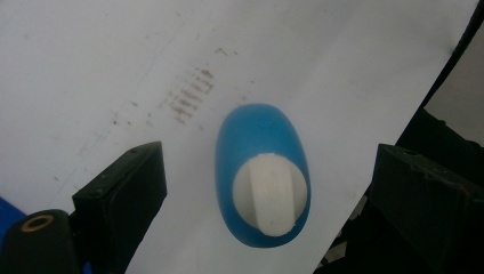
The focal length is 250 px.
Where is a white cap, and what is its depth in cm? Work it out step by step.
Pixel: (269, 193)
Edges: (238, 171), (300, 213)
Size in pixels = sqrt((300 - 238)^2 + (213 - 171)^2) = 75 px
Physical size: about 3.2 cm
Depth = focal length * physical size / size in pixels = 250 * 3.2 / 75 = 10.7 cm
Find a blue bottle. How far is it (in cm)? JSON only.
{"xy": [260, 167], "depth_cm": 10.6}
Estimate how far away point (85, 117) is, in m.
0.30
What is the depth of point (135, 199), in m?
0.08
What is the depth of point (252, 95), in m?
0.30
